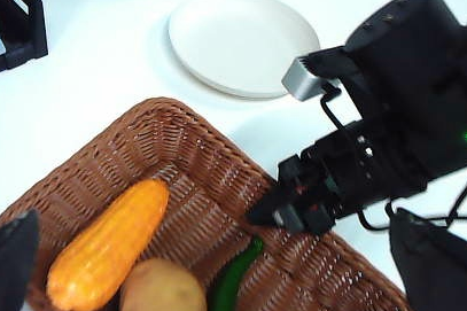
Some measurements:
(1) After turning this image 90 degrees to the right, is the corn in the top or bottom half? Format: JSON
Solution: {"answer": "top"}
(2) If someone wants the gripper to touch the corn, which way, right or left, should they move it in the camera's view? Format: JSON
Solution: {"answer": "left"}
